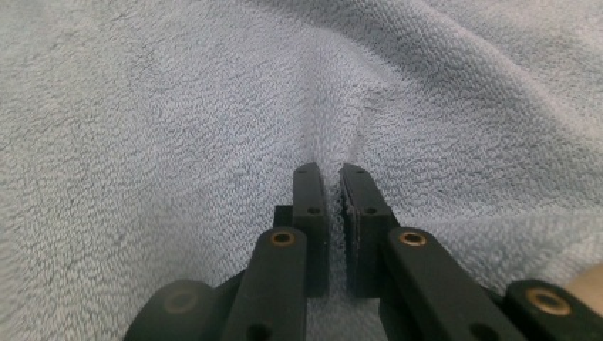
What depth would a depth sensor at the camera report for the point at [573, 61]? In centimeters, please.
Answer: 13.1
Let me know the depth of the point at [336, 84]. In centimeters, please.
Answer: 12.9
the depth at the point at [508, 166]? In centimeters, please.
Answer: 9.9
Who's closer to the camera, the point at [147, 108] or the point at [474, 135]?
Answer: point at [474, 135]
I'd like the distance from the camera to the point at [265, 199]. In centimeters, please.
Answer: 10.3
